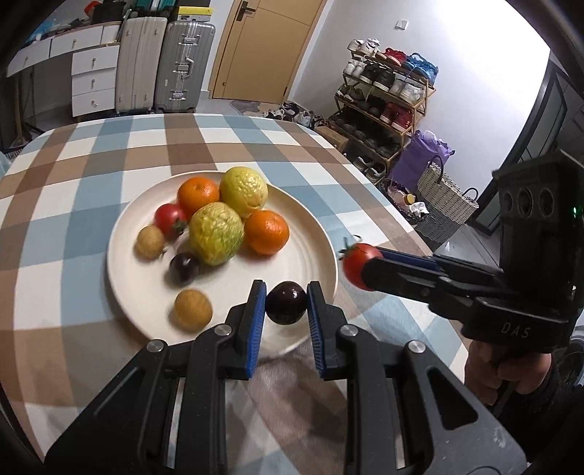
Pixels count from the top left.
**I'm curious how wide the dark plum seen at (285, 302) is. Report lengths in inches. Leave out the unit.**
1.0

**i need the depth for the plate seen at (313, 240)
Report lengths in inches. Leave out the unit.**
9.1

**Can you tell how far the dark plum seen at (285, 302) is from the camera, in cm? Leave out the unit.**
11.6

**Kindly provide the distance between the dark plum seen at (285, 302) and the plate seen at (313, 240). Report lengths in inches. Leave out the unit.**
4.8

